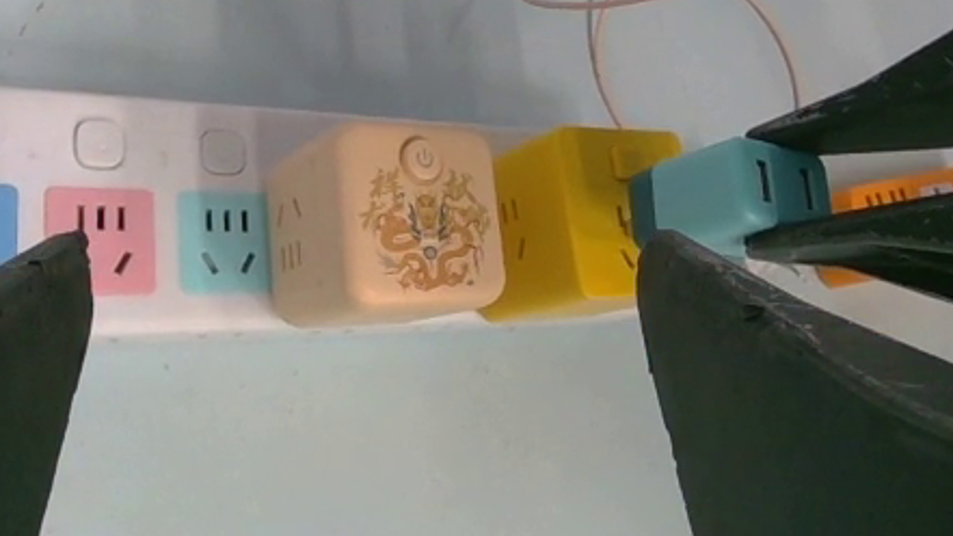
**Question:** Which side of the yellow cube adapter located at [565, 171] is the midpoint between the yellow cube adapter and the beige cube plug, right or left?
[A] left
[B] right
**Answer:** A

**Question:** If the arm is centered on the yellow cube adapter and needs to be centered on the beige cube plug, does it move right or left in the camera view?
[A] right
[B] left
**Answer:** B

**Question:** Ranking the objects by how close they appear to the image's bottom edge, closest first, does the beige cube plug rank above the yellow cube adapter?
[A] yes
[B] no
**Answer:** A

